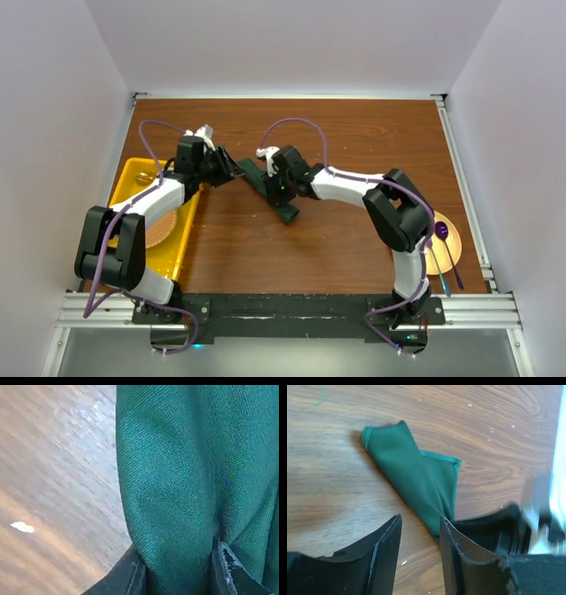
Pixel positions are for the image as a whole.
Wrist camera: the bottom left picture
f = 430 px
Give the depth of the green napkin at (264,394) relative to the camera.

Maybe 13 cm.

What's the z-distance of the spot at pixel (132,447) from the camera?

I'd say 12 cm.

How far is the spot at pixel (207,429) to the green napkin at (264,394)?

It's about 2 cm.

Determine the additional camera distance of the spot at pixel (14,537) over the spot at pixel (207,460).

Roughly 5 cm.

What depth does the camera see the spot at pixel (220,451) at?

13 cm from the camera.

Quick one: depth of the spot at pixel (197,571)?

It's about 13 cm away.

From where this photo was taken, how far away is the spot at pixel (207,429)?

Around 13 cm.

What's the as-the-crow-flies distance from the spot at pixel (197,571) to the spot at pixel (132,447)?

It comes to 4 cm.

